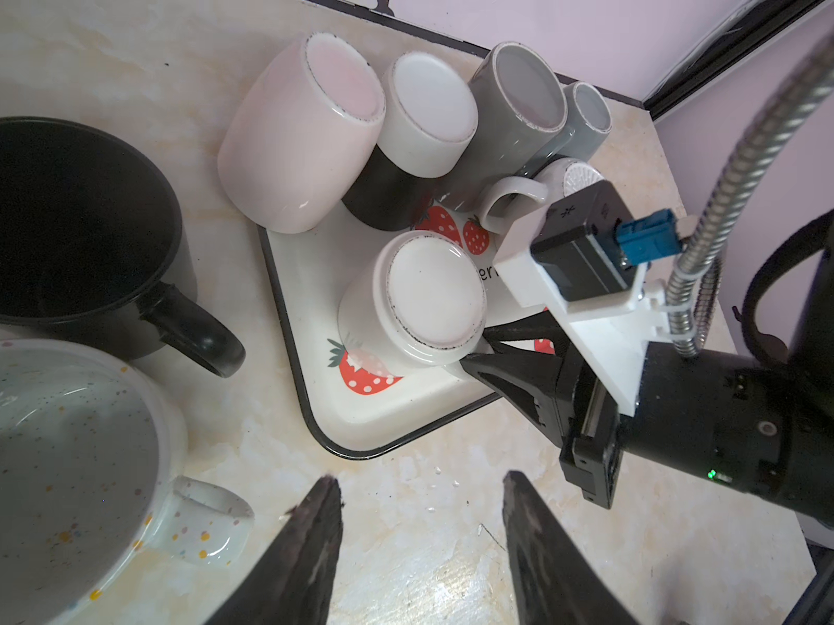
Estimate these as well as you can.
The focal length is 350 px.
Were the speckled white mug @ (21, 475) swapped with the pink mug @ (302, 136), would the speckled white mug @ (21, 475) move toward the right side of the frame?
yes
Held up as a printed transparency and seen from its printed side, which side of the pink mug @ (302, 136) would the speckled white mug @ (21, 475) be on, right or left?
left
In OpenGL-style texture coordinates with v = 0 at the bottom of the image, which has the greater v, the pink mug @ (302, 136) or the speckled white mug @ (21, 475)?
the pink mug
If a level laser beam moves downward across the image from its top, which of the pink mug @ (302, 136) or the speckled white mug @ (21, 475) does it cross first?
the pink mug
